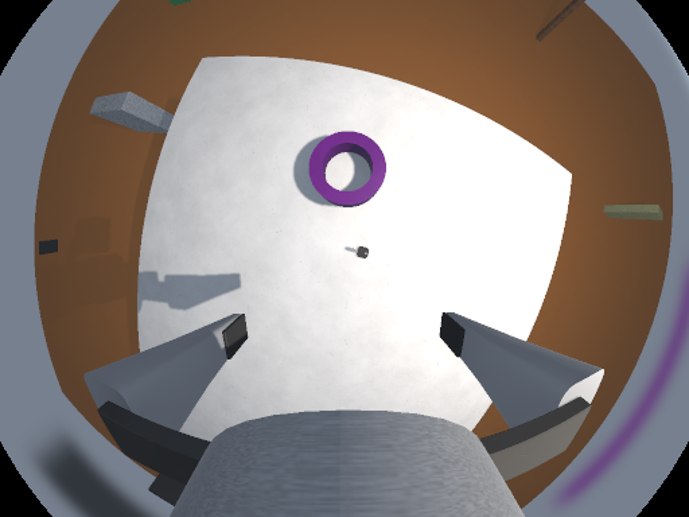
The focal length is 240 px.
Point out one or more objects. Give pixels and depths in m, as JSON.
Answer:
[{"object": "key", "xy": [359, 251], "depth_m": 0.401}]

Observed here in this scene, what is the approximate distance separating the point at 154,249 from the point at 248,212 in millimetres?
256

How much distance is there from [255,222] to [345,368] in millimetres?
318

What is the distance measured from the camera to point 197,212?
40.4 centimetres

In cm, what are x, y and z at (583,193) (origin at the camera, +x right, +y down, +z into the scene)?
(181.1, -49.5, 115.1)

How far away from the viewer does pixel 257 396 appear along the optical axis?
1.487 ft

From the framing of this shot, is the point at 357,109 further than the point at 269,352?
No

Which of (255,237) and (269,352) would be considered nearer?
(255,237)

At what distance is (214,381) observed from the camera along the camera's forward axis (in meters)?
0.454

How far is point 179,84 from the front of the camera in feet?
3.767

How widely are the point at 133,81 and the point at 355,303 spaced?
2589 millimetres

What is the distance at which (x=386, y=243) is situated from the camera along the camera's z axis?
0.401 metres

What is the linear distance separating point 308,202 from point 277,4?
1.961m

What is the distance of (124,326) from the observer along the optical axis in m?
1.414

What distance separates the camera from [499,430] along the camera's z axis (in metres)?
1.428

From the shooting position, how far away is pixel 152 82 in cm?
114.0

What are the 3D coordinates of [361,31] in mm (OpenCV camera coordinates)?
(109, -1465, 1079)
